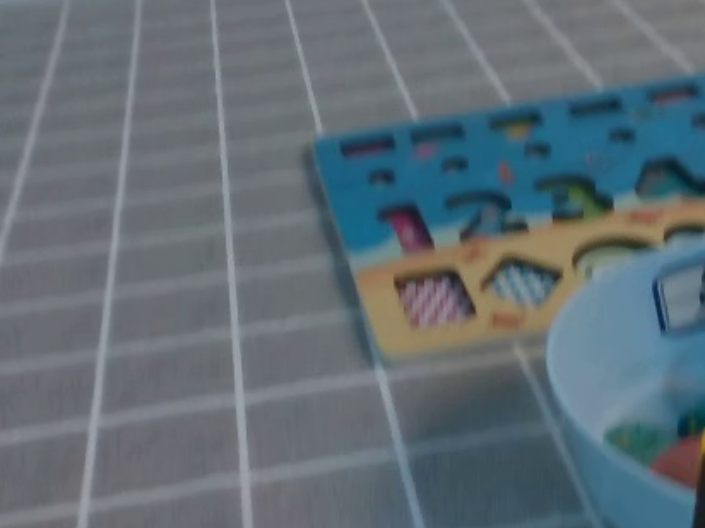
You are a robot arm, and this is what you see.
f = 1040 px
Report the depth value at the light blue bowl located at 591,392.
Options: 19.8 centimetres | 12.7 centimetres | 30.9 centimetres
30.9 centimetres
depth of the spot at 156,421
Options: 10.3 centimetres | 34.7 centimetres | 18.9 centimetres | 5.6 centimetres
34.7 centimetres
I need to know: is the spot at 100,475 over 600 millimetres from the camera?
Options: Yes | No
No
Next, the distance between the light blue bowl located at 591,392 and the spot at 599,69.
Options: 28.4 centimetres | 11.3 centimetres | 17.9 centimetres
28.4 centimetres
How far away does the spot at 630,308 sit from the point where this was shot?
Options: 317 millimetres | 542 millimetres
317 millimetres
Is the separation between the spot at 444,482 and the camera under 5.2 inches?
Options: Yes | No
No
